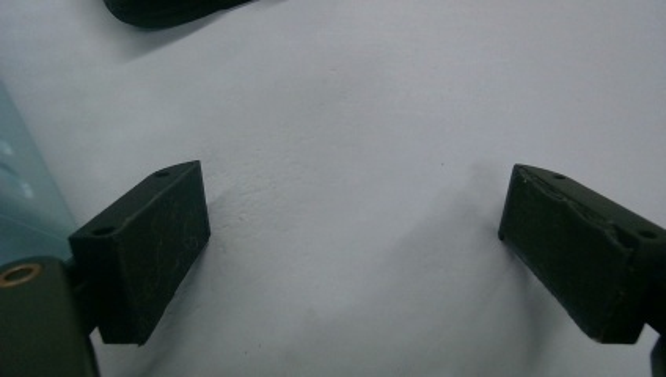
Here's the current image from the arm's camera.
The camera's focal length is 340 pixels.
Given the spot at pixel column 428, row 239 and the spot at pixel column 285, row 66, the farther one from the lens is the spot at pixel column 285, row 66.
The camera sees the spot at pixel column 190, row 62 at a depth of 12.7 cm.
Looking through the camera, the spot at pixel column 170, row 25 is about 13.5 cm away.
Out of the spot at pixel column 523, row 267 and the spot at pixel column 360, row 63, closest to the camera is the spot at pixel column 523, row 267.
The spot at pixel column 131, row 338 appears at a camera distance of 6.3 cm.
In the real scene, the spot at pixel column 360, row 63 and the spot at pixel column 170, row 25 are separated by 7.7 cm, point to point.
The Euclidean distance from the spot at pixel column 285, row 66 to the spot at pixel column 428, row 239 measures 8.1 cm.
